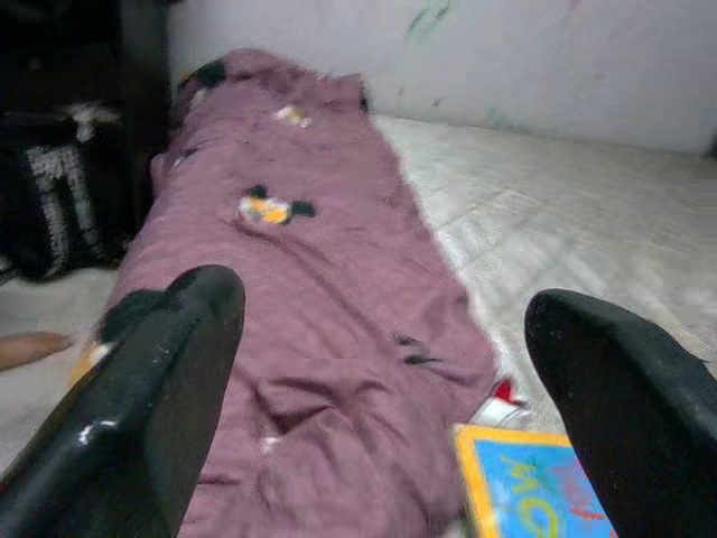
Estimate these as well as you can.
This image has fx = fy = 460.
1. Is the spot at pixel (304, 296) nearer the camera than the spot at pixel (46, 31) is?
yes
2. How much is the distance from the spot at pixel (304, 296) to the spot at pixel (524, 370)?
about 10.3 inches
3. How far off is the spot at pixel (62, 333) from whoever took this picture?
about 36.9 inches
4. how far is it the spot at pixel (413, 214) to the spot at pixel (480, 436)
about 17.6 inches
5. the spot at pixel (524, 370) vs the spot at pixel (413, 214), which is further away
the spot at pixel (413, 214)
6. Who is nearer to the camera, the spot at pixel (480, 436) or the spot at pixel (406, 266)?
the spot at pixel (480, 436)
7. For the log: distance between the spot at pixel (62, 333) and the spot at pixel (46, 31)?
about 22.8 inches
